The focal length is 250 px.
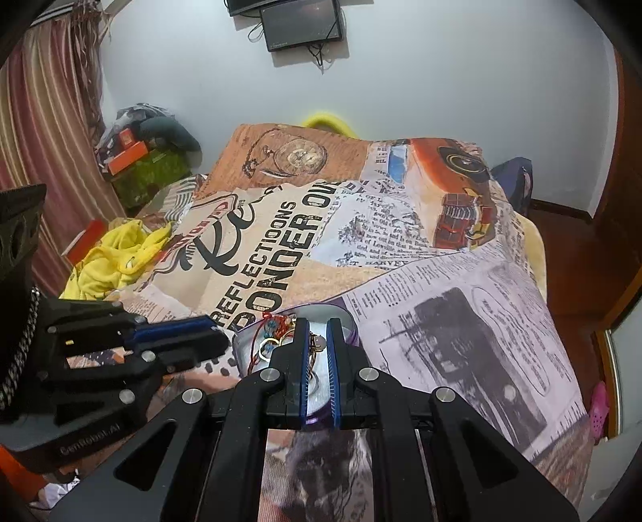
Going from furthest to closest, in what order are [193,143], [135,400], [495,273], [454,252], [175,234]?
1. [193,143]
2. [175,234]
3. [454,252]
4. [495,273]
5. [135,400]

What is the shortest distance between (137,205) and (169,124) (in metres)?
0.599

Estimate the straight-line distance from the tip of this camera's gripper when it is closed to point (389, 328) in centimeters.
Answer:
10.4

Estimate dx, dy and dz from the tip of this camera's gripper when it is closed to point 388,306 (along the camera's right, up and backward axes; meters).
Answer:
(0.069, -0.002, -0.094)

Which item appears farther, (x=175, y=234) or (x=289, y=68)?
(x=289, y=68)

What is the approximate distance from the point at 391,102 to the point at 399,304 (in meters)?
1.273

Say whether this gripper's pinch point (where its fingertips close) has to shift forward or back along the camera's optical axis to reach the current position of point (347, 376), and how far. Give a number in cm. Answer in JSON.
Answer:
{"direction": "back", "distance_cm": 4.9}

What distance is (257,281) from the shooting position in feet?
0.946

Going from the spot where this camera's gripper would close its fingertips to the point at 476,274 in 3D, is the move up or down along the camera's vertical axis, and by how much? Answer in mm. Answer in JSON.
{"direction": "up", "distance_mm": 27}

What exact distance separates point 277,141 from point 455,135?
1.084m

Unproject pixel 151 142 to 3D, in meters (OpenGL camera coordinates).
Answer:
(-1.031, 0.787, -1.191)

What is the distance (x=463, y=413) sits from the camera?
2.13 inches

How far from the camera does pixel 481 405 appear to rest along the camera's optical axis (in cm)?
12.9

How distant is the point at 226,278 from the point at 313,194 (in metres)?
0.182

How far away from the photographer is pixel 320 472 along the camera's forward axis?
0.125 m

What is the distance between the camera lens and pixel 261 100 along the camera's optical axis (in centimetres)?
120.5

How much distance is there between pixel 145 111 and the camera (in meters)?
1.149

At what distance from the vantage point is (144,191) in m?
1.289

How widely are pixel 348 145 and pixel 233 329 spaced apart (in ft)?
2.108

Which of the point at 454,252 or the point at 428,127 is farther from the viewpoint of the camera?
the point at 428,127

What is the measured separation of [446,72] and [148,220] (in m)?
1.617

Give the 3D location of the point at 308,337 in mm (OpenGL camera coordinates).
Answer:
(-2, -31, -105)

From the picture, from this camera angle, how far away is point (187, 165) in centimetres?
158.2

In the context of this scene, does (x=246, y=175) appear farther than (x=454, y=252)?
Yes

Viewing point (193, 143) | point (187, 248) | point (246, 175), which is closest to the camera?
point (187, 248)

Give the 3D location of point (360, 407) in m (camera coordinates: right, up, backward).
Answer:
(0.015, -0.045, -0.069)

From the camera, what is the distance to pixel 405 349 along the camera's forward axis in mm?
189
